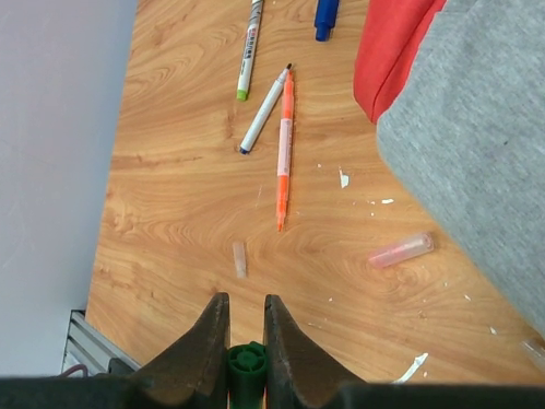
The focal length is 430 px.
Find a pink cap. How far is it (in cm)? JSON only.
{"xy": [402, 249], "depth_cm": 25.4}
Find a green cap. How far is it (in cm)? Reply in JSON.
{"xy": [246, 366], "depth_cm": 12.2}
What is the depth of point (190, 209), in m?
0.467
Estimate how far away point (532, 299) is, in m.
0.180
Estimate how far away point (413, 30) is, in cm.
24.4
